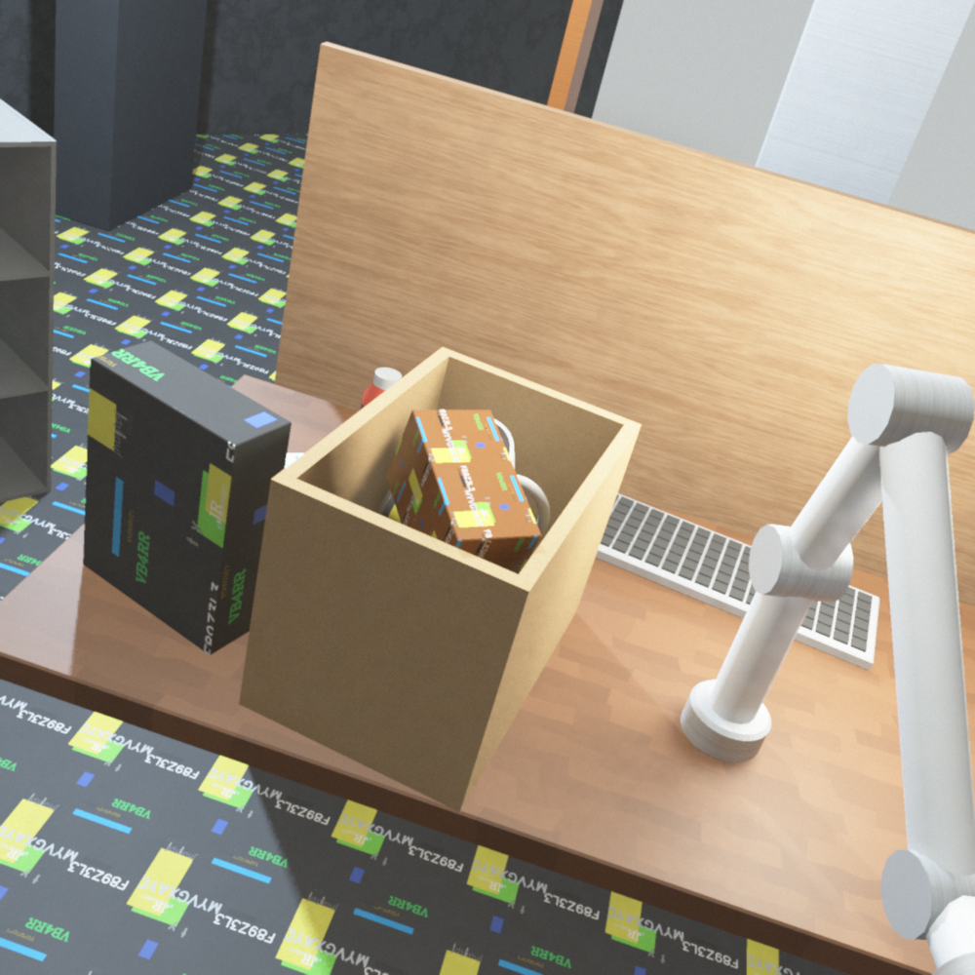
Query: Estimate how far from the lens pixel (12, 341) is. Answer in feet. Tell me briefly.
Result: The camera is 7.2 ft from pixel (12, 341).
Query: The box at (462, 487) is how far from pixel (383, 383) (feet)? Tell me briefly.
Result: Around 1.5 ft.
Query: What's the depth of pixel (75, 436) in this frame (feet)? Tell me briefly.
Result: 8.0 ft.
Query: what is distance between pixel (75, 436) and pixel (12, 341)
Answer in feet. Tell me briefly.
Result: My estimate is 1.0 ft.
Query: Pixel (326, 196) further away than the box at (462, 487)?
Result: yes
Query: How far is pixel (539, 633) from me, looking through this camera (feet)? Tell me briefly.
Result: The depth is 2.8 ft.
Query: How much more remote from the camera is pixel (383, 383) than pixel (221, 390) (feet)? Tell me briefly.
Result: About 1.1 ft.
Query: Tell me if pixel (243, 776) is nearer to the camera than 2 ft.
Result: no
